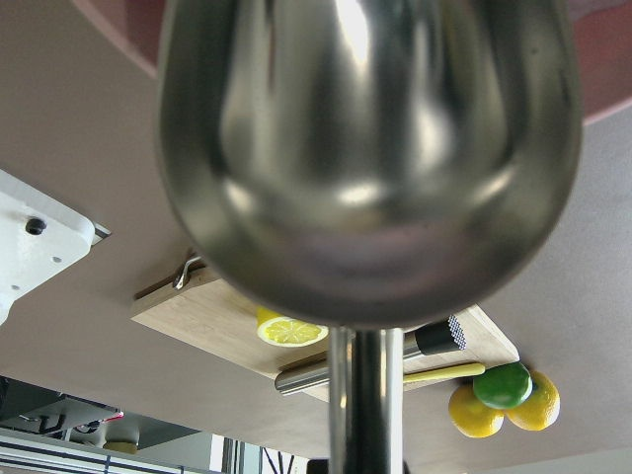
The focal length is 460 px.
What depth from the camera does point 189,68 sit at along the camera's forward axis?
8.4cm

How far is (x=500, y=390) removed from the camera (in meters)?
0.507

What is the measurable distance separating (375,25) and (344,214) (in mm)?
32

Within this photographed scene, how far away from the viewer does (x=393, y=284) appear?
0.277 feet

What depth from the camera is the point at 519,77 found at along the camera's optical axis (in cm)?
8.3

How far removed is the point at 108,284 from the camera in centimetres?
38.1

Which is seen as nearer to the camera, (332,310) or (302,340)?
(332,310)

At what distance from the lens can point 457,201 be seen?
82 millimetres

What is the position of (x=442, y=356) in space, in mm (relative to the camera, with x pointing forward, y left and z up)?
(487, -134, -129)

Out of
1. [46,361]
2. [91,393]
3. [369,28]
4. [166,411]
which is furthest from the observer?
[166,411]

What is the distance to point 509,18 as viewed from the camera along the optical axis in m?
0.082

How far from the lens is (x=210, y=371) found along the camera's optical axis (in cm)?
53.8

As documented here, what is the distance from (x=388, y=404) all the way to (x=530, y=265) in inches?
13.01

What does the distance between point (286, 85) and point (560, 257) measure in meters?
0.364

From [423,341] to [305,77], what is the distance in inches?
14.21

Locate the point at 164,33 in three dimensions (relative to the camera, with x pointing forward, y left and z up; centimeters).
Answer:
(9.0, 3.0, 4.0)

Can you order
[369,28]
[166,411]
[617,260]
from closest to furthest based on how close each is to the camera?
[369,28] → [617,260] → [166,411]

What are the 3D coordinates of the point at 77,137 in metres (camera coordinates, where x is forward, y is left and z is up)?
(0.260, 0.137, 0.056)

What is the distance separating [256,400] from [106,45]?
512mm

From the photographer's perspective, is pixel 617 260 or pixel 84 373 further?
pixel 84 373

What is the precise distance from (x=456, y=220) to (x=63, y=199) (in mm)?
290

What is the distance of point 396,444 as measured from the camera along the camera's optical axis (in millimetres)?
97

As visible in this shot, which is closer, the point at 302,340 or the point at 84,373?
the point at 302,340
